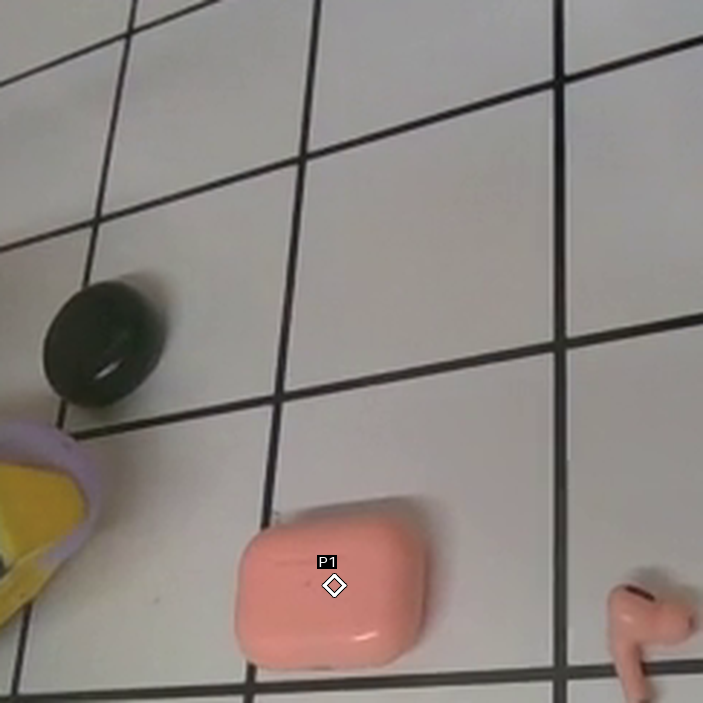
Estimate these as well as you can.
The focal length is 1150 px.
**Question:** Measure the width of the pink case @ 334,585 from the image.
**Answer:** 59 mm

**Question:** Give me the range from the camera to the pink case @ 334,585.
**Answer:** 328 mm

